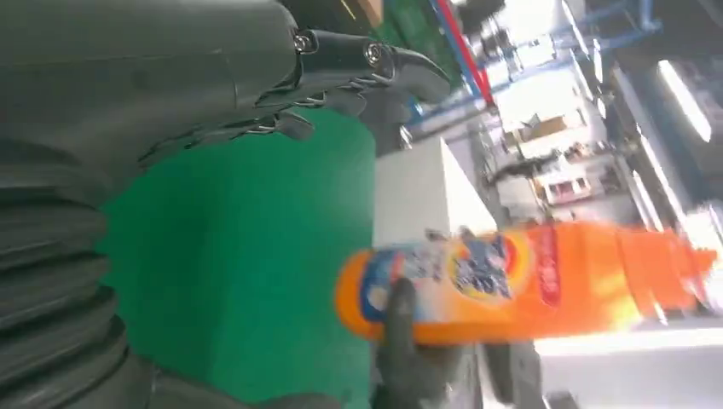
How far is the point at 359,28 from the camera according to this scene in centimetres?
86.5

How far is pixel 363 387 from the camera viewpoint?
670 millimetres

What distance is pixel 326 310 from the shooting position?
0.644 m

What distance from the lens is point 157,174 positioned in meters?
0.434
